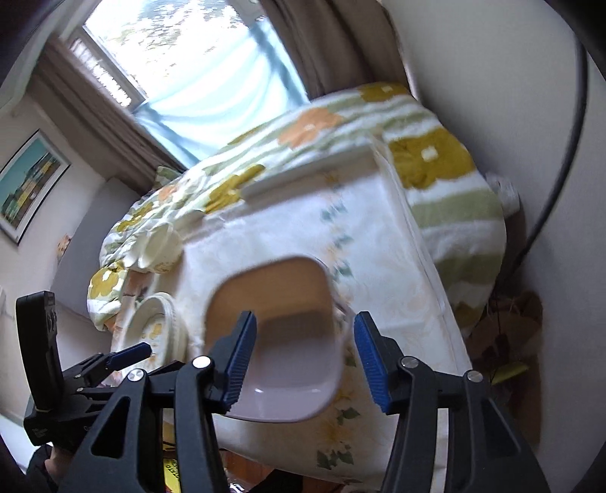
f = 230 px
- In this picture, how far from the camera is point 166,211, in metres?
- 1.070 m
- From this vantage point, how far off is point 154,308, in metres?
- 0.336 m
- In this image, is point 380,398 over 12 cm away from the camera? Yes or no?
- no
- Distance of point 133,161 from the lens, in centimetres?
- 131.4 cm
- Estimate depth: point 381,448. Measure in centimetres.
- 13.9 cm
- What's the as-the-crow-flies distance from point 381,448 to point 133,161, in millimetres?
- 2027 mm
